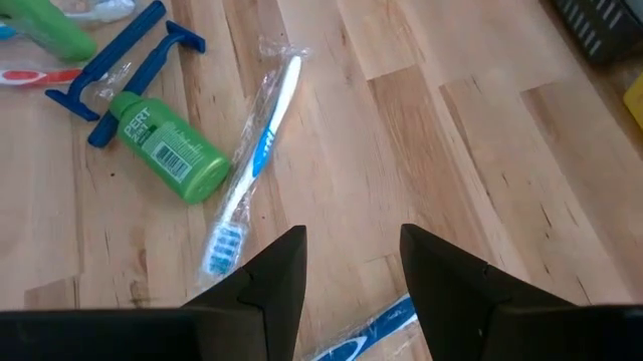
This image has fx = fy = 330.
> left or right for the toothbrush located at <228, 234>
left
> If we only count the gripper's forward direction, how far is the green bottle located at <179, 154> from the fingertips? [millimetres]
roughly 101 mm
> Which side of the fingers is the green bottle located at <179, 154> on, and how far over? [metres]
left: 0.105 m
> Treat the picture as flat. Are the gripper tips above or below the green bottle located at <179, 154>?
below
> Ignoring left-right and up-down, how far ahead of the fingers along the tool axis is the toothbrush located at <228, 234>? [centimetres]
roughly 7.9 cm
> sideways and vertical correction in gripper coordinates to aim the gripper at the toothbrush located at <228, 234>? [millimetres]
left: 72 mm, then down: 45 mm
